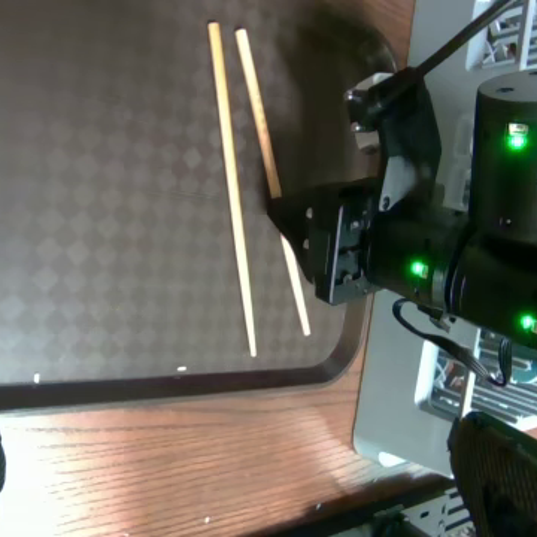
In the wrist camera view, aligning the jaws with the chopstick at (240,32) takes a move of 0 inches to the right and 3 inches up.
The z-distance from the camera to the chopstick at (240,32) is 13 inches.
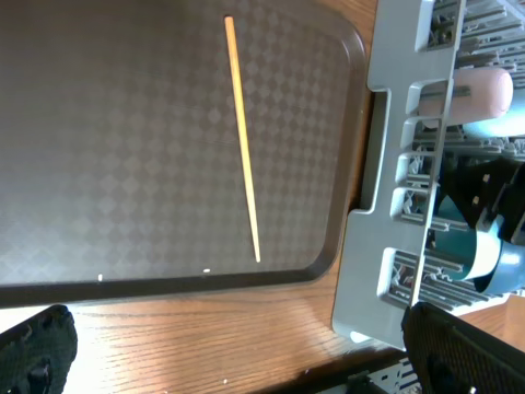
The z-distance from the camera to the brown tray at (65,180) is 11 inches.
